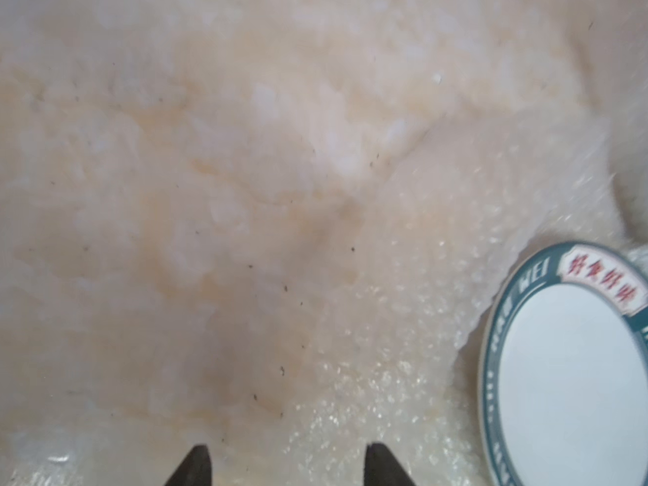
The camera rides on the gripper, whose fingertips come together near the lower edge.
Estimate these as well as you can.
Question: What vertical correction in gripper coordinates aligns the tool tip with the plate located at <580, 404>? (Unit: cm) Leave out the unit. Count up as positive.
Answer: -7

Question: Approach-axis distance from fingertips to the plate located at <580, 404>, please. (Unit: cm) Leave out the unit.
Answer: 8

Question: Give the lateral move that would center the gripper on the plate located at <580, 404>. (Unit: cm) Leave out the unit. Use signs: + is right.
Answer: 18

